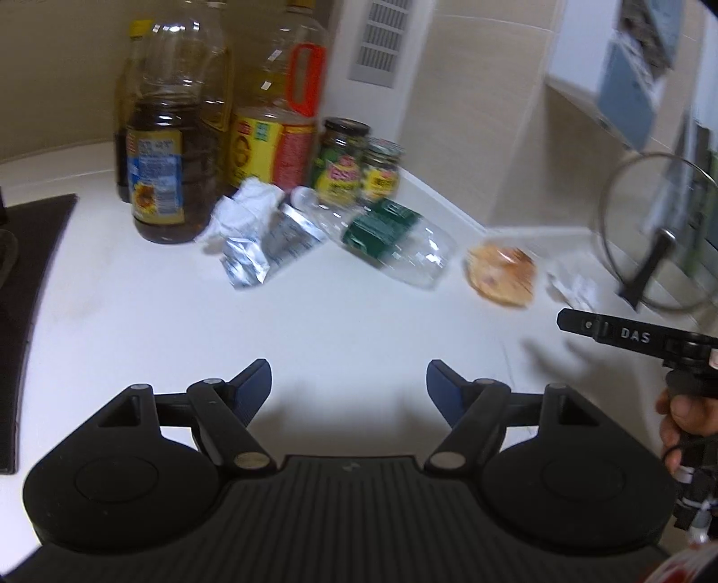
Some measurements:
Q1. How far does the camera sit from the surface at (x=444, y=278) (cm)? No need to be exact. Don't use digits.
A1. thirty-eight centimetres

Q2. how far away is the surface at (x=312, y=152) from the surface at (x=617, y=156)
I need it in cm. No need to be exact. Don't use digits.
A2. sixty-two centimetres

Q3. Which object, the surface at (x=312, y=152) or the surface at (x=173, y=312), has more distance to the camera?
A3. the surface at (x=312, y=152)

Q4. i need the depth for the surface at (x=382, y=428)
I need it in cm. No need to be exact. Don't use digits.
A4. twenty-two centimetres

